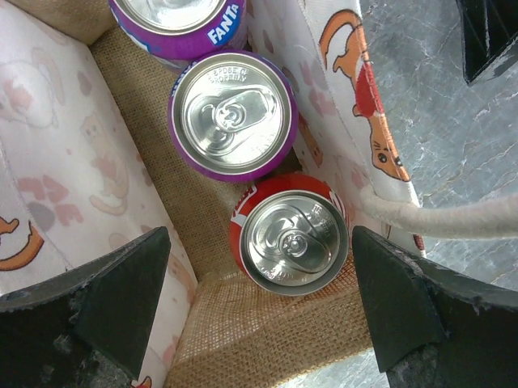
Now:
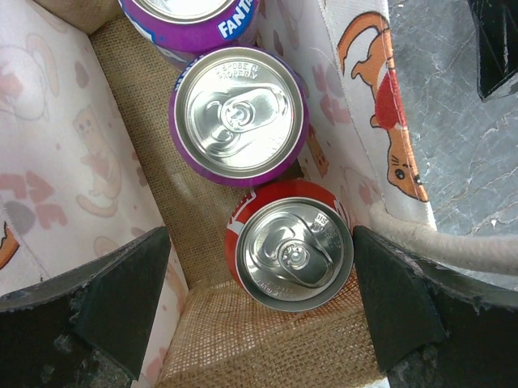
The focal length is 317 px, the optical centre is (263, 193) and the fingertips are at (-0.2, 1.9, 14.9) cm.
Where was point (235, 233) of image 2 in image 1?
[239, 225]
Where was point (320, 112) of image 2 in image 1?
[310, 106]
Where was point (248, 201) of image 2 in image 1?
[250, 195]
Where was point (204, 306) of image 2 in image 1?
[212, 297]
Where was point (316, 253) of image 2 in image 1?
[314, 241]
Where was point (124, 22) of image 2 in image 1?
[121, 31]
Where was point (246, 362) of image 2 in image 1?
[251, 343]
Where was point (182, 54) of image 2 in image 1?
[176, 61]
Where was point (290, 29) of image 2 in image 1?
[277, 28]
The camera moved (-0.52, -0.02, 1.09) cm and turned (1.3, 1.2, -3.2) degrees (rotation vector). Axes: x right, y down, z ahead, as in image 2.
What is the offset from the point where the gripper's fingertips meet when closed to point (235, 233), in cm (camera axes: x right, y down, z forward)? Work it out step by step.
In image 1: (239, 225)
Lens distortion: small
Corrected for the turn = (239, 225) rotated by (-1.3, -1.2, 3.2) degrees = (230, 231)
Disparity in x = 230 − 235 = -5 px, too small to triangulate
Depth by eye ≈ 14.1 cm
Right of the camera = (x − centre x) × depth / focal length = (235 − 263) × 14.1 / 317 = -1.2 cm
Down from the camera = (y − centre y) × depth / focal length = (233 − 193) × 14.1 / 317 = 1.8 cm
Offset = (right, down, depth) − fingertips = (-1.2, 1.8, 14.1) − (-0.2, 1.9, 14.9) = (-1.0, -0.1, -0.8) cm
Would the fingertips close on that exact spot? yes
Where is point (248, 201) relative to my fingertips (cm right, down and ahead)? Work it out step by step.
In image 1: (250, 195)
Lens distortion: small
Corrected for the turn = (250, 195) rotated by (-1.3, -1.2, 3.2) degrees = (243, 201)
Disparity in x = 243 − 248 = -5 px, too small to triangulate
Depth by eye ≈ 14.8 cm
Right of the camera = (x − centre x) × depth / focal length = (248 − 263) × 14.8 / 317 = -0.7 cm
Down from the camera = (y − centre y) × depth / focal length = (201 − 193) × 14.8 / 317 = 0.4 cm
Offset = (right, down, depth) − fingertips = (-0.7, 0.4, 14.8) − (-0.2, 1.9, 14.9) = (-0.5, -1.5, -0.1) cm
Would the fingertips close on that exact spot? maybe
